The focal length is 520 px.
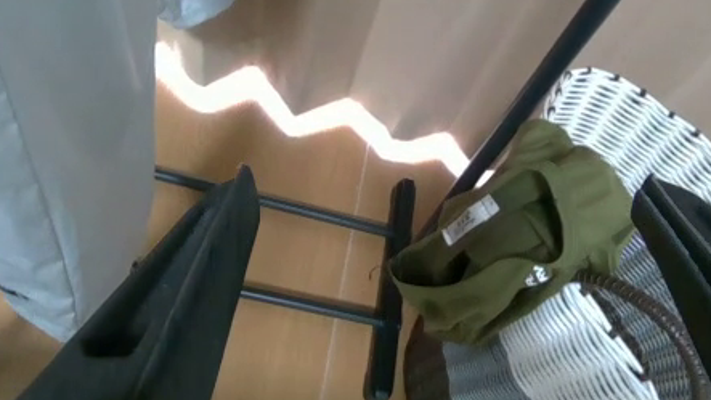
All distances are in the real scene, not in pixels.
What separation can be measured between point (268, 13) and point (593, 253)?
26.52 inches

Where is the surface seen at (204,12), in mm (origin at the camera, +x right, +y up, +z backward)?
(-192, 243, -707)

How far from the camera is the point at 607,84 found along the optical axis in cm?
57.3

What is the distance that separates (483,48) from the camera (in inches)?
30.27

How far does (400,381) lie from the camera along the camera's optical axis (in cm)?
76.9

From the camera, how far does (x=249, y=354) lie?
740 millimetres

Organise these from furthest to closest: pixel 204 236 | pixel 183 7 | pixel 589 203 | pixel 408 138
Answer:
pixel 408 138, pixel 183 7, pixel 589 203, pixel 204 236

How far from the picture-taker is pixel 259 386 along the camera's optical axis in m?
0.72

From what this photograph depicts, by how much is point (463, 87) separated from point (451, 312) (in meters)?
0.51

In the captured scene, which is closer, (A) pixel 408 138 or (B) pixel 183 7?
(B) pixel 183 7

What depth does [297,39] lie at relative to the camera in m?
0.82

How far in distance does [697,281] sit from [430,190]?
33.47 inches

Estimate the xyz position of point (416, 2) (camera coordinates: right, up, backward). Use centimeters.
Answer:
(8.5, 26.9, -71.2)

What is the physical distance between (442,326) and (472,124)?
547mm

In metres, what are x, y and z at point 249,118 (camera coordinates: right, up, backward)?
(-0.178, 0.140, -0.925)

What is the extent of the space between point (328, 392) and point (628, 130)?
1.740 ft

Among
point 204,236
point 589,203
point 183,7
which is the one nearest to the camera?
point 204,236

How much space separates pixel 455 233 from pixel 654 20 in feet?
1.66

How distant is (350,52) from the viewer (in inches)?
31.92

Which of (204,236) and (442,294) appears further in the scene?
(442,294)

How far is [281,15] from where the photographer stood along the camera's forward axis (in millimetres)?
825

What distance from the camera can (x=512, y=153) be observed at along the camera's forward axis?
434 millimetres

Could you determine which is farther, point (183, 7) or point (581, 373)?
point (183, 7)
